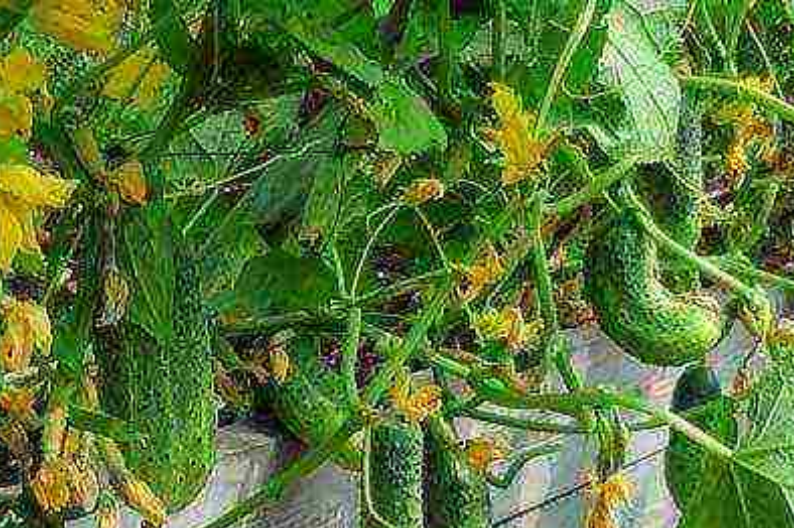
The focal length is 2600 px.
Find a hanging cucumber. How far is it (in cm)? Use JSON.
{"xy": [162, 359], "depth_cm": 94.2}
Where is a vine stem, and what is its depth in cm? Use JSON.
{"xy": [228, 514], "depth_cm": 97.8}
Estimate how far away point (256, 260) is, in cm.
110.5
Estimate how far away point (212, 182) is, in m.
1.14
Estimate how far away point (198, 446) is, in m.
0.95
